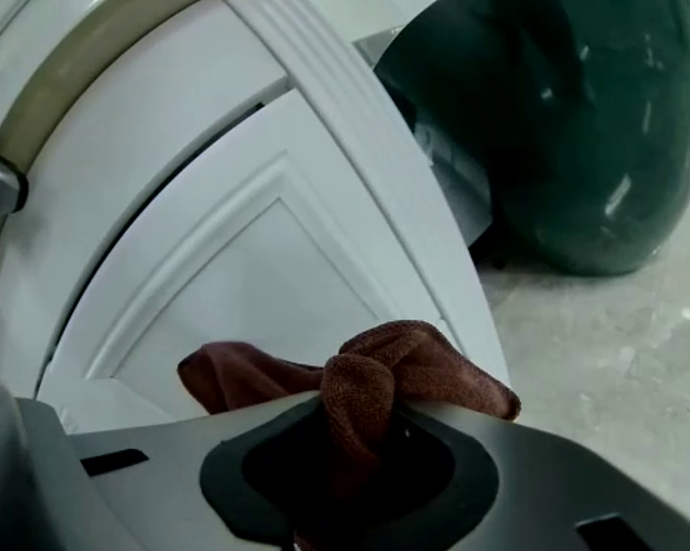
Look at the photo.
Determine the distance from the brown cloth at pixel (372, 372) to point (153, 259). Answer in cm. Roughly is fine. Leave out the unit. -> 14
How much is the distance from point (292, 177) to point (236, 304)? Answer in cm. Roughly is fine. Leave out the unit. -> 9
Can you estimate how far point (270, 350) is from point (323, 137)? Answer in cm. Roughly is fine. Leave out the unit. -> 15
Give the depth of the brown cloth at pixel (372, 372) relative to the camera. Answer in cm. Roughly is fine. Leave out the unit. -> 9
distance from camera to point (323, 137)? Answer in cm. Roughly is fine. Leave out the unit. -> 13
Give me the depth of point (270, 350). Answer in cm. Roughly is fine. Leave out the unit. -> 16
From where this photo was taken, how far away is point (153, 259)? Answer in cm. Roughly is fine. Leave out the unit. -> 11
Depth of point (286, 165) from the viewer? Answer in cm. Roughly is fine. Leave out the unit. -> 13
